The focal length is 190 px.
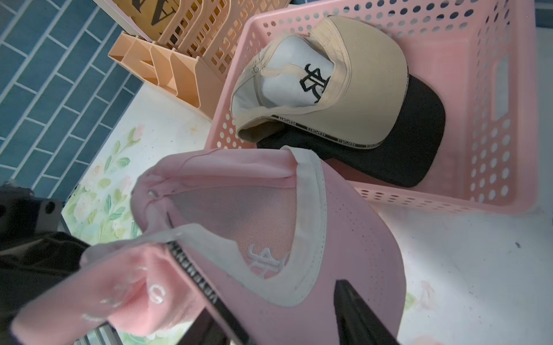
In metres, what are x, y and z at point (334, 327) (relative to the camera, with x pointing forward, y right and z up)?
(0.094, 0.027, -0.068)

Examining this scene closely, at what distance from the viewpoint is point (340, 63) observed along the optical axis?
0.254m

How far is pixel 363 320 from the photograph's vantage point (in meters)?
0.066

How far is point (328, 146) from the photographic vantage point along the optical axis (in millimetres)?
246

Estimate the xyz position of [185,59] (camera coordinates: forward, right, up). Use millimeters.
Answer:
(365, -176, 209)

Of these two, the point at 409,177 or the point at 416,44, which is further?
the point at 416,44

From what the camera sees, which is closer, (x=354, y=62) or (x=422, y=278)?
(x=422, y=278)

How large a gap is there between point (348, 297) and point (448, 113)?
299 millimetres

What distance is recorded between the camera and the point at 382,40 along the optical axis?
26.3cm

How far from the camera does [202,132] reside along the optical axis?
426mm

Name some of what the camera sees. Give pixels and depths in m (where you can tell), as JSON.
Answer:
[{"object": "pink basket", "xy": [419, 197], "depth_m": 0.185}, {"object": "pink baseball cap", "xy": [344, 227]}]

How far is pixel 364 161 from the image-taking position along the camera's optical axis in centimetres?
24.2

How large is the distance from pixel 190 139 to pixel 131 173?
18.9 cm

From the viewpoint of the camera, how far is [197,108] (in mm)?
387

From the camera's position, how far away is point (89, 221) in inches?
19.24

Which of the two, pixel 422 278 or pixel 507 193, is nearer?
pixel 507 193

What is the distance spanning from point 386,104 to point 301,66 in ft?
0.390

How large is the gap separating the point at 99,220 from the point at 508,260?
28.94 inches
